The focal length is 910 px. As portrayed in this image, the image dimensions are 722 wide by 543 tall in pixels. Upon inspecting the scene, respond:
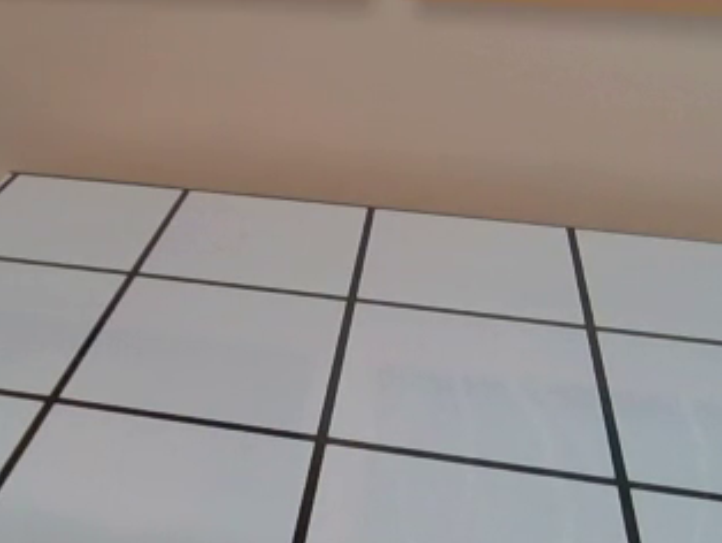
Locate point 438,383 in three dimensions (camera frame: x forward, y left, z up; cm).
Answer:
(35.4, -2.9, -4.3)

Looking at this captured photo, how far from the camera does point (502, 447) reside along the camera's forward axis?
1.056 feet

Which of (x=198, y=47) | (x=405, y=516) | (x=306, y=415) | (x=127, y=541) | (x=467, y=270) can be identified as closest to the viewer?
(x=127, y=541)

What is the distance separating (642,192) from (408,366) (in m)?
0.197

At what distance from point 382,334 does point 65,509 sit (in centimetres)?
15.7

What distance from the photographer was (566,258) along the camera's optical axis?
458 mm

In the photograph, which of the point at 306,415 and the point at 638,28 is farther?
the point at 638,28

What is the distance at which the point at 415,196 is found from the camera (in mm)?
506

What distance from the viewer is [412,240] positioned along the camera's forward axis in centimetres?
46.4

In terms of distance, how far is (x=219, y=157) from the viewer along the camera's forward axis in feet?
1.666

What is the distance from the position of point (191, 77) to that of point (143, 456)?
0.254m

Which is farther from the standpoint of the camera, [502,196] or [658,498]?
[502,196]

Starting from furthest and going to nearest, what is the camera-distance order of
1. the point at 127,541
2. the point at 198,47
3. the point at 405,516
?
the point at 198,47 → the point at 405,516 → the point at 127,541

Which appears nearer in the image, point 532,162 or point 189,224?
point 189,224

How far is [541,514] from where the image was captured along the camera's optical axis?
0.293 metres

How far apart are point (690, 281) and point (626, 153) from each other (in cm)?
8.0

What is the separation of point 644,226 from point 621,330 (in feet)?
0.386

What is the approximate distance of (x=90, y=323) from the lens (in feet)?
1.211

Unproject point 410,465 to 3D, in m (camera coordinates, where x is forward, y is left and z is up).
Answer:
(0.308, -0.016, -0.065)

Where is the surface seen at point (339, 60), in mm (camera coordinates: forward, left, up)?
(481, 13, 106)

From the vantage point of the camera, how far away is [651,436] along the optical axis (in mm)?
336

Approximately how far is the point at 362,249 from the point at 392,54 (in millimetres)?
102

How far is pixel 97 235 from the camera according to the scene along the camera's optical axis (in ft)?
1.451
